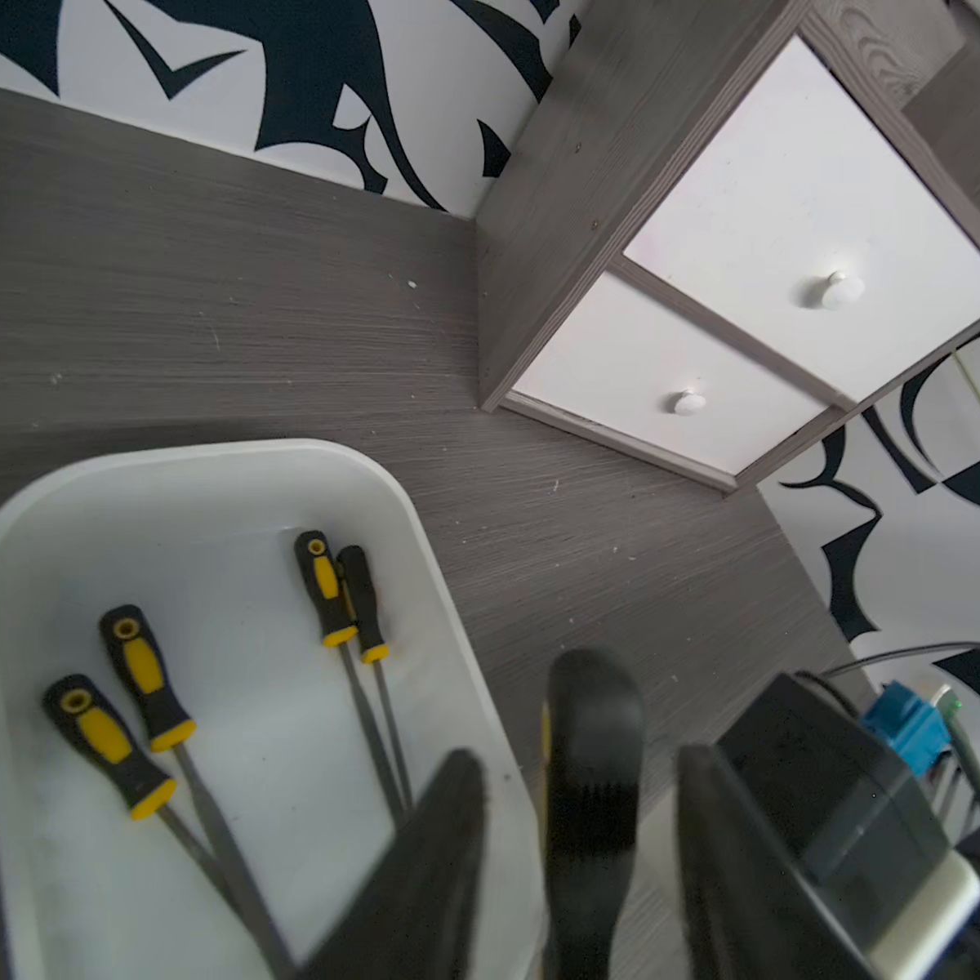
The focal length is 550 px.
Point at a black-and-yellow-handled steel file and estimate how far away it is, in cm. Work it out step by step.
Position in the image: (134, 648)
Edge pixels: (115, 608), (177, 745)
Size in the image = √((177 - 115)² + (745 - 608)²) = 150 px
Physical size ≈ 6.1 cm
Distance = focal length · physical size / size in the image = 550 · 6.1 / 150 = 22.4 cm
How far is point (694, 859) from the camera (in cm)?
8.0
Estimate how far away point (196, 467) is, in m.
0.248
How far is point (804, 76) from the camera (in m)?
0.289
